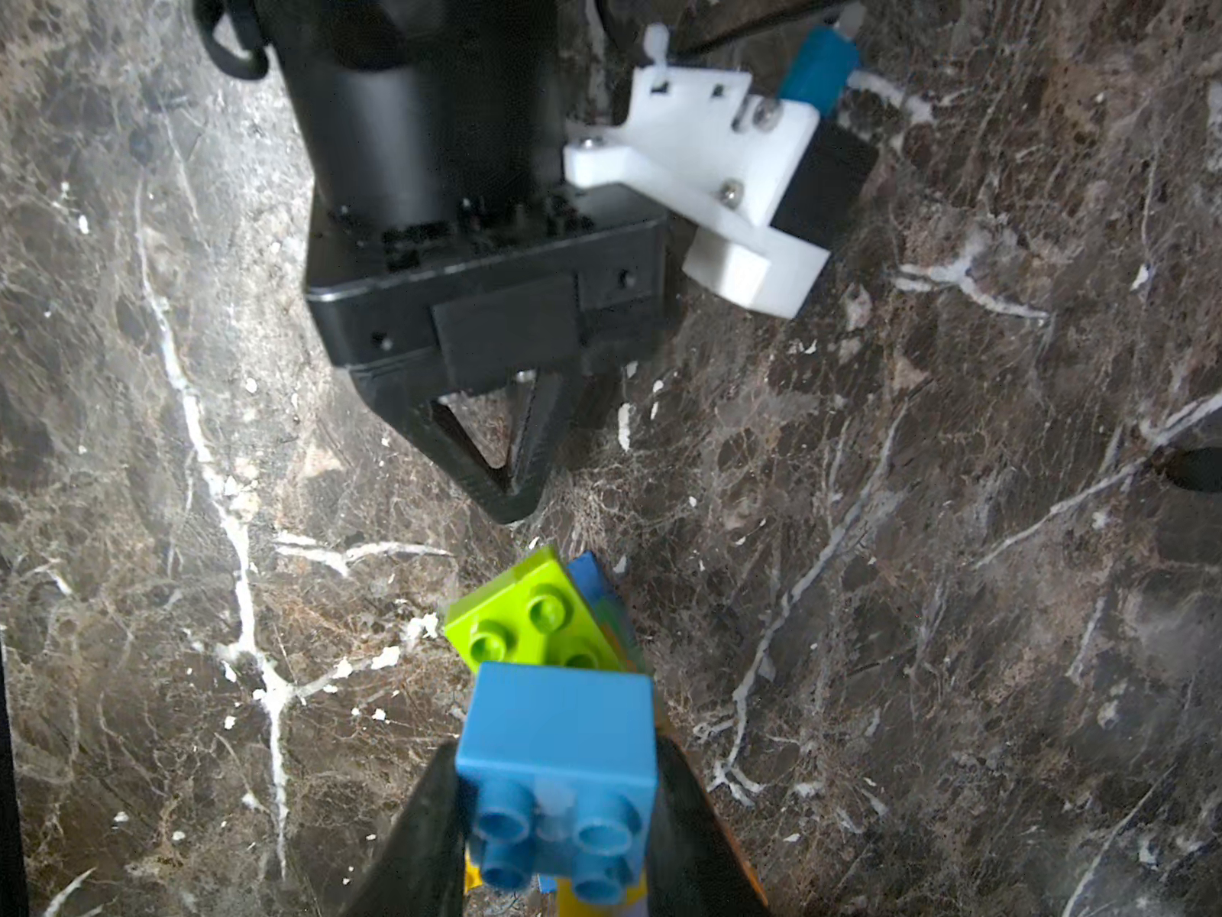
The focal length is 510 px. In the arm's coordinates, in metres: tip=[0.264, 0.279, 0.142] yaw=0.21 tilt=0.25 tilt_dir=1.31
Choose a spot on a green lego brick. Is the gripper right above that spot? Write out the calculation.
Green lego brick: pixel (538, 626)
Where the gripper would land: (550, 765)
Error right in the picture ≈ 0.000 m
Error up in the picture ≈ 0.013 m
Picture right, in the arm's axes = (cos(yaw), sin(yaw)) = (cos(0.21), sin(0.21)) = (0.978, 0.208)
Picture up, in the arm's axes = (-sin(yaw), cos(yaw)) = (-0.208, 0.978)
Move = error right · picture right + error up · picture up = 0.000 · (0.978, 0.208) + 0.013 · (-0.208, 0.978) = (-0.003, 0.013) m
New position = tip + move = (0.264, 0.279) + (-0.003, 0.013) = (0.261, 0.292) m
Distance to move = √((-0.003)² + 0.013²) = 0.013 m
Lined up (within 0.02 m)? 0.013 < 0.02, so yes
